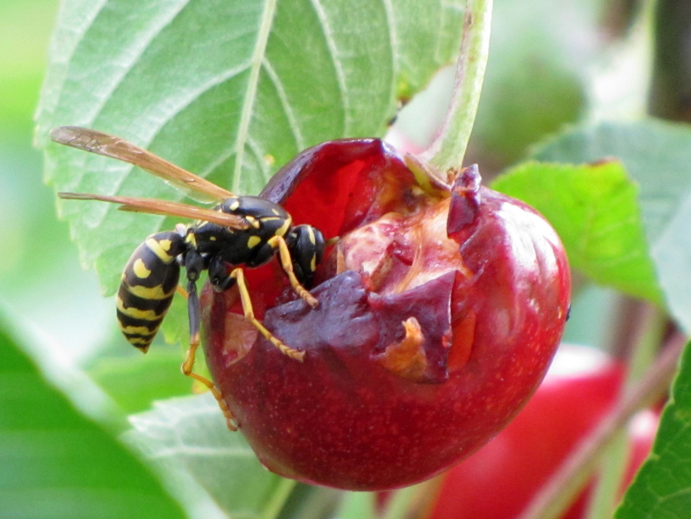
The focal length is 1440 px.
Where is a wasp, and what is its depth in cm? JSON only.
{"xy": [197, 246], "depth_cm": 10.3}
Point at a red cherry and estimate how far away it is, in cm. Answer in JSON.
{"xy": [390, 322], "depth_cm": 8.0}
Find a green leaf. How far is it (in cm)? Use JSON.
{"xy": [590, 220], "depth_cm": 11.4}
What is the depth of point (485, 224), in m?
0.082
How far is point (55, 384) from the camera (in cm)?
6.3
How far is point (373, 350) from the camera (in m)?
0.080
